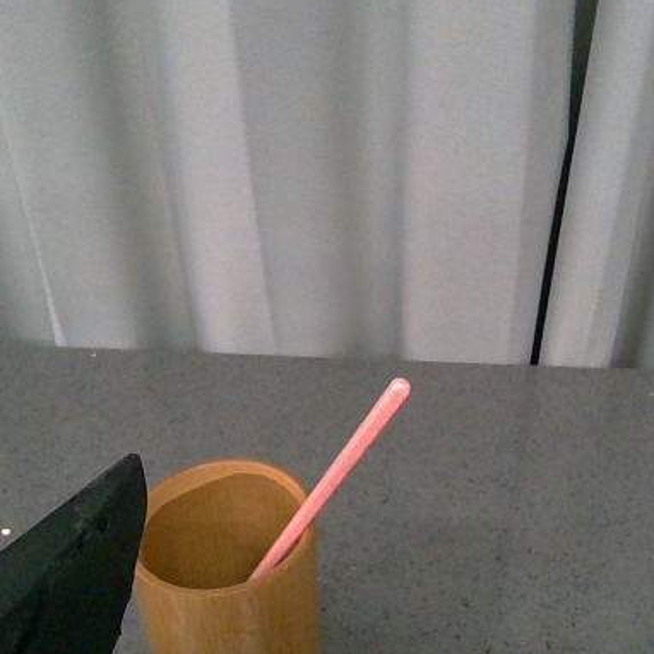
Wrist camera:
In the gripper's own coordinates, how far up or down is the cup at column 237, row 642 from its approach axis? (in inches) down: 7.0 in
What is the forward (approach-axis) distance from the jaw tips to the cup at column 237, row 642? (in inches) 3.8 in
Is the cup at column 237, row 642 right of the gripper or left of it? left
